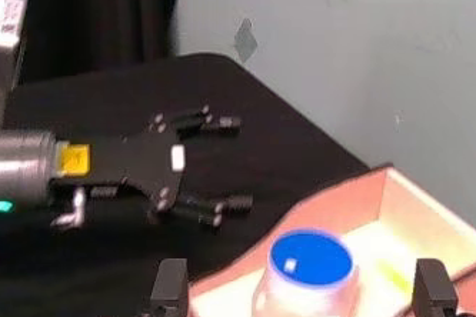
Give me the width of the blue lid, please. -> To grasp the blue lid, the gripper must open about 5.0 cm.
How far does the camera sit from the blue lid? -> The camera is separated from the blue lid by 35.0 cm.
